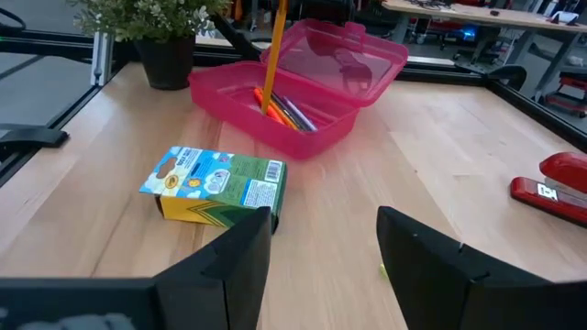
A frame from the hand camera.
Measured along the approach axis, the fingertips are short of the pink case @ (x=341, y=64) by three hundred eighty-two millimetres.
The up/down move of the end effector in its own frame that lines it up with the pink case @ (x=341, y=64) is forty-one millimetres up.
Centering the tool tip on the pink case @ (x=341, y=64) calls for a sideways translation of sixty-one millimetres to the right.
